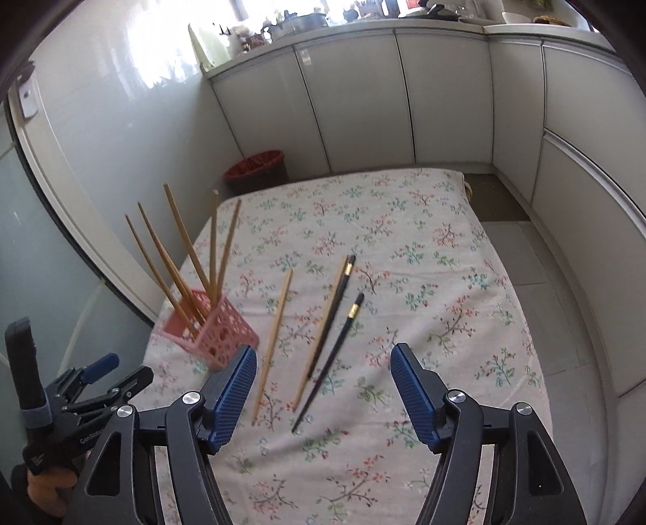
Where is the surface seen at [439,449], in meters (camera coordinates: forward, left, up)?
(0.059, -0.036, -0.052)

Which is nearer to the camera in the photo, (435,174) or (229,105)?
(435,174)

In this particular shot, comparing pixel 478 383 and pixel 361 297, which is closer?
pixel 478 383

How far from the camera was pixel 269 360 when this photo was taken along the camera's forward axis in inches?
11.99

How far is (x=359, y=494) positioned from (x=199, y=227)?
875 mm

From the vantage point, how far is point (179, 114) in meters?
0.63

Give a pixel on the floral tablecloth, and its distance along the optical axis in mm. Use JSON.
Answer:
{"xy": [403, 242], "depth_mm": 379}

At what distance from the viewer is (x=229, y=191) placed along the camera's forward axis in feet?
3.16

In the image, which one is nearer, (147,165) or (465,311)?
(465,311)

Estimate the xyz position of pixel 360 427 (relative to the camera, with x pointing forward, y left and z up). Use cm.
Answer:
(22.5, -3.8, -14.8)

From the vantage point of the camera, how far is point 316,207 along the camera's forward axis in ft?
1.64

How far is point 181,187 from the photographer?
2.276ft

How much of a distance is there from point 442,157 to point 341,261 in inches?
37.08

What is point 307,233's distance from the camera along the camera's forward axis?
1.480 feet

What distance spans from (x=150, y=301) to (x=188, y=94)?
801 mm

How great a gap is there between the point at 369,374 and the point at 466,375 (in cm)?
11.0

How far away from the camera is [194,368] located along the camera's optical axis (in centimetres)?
32.3

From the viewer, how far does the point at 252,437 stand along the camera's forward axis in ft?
0.79

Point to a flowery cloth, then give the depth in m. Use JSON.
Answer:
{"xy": [424, 258], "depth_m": 0.348}
